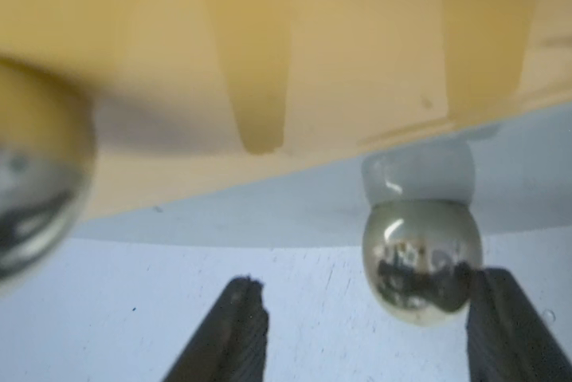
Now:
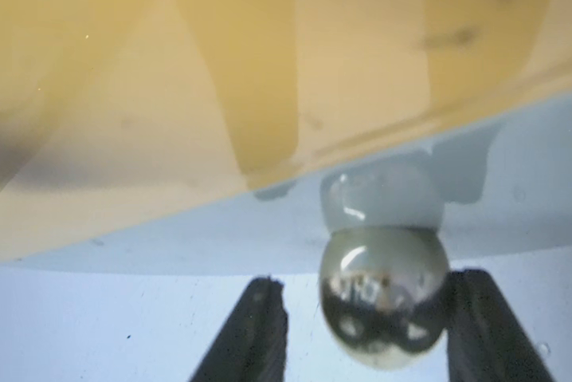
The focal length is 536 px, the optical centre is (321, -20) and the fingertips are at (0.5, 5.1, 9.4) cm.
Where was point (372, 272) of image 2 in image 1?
[412, 241]
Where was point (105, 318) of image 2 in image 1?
[111, 292]
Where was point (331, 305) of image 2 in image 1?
[375, 269]
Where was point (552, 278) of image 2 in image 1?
[561, 253]
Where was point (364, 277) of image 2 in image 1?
[406, 244]
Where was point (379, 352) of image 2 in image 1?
[418, 309]
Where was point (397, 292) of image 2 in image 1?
[439, 256]
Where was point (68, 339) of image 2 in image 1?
[73, 309]
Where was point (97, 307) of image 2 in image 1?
[105, 281]
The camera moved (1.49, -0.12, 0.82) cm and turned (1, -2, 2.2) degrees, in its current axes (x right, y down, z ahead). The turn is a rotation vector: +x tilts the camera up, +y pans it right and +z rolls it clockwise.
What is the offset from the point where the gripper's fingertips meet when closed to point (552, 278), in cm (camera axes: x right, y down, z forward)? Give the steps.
Same point in image 1: (561, 253)
Lens distortion: small
Without the rotation = (561, 253) rotated by (-1, 2, -2.2) degrees = (597, 260)
Parallax in x = 597 - 552 = 45 px
Pixels from centre = 597 - 321 = 276 px
Depth = (focal length × move right - pixels from centre × move ahead) / parallax = (536 × 1.49 - 276 × 0.82) / 45 = (798.64 - 226.32) / 45 = 572.32 / 45 = 12.7 cm
Right of the camera ≈ 5.4 cm
Down from the camera ≈ 6.6 cm
From the fingertips = (right, down, depth) - fingertips = (5.4, 6.6, 12.7) - (0.5, 5.1, 9.4) = (4.9, 1.5, 3.3) cm
Between the fingers? no
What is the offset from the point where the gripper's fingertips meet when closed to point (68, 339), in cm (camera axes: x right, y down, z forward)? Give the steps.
Same point in image 1: (73, 309)
Lens distortion: small
Without the rotation = (73, 309) rotated by (-1, 2, -2.2) degrees = (106, 326)
Parallax in x = 106 - 68 = 38 px
Pixels from centre = 106 - 321 = -215 px
Depth = (focal length × move right - pixels from centre × move ahead) / parallax = (536 × 1.49 - (-215) × 0.82) / 38 = (798.64 - (-176.3)) / 38 = 974.94 / 38 = 25.7 cm
Right of the camera ≈ -12.3 cm
Down from the camera ≈ 16.1 cm
From the fingertips = (right, down, depth) - fingertips = (-12.3, 16.1, 25.7) - (0.5, 5.1, 9.4) = (-12.8, 11.0, 16.3) cm
Between the fingers? no
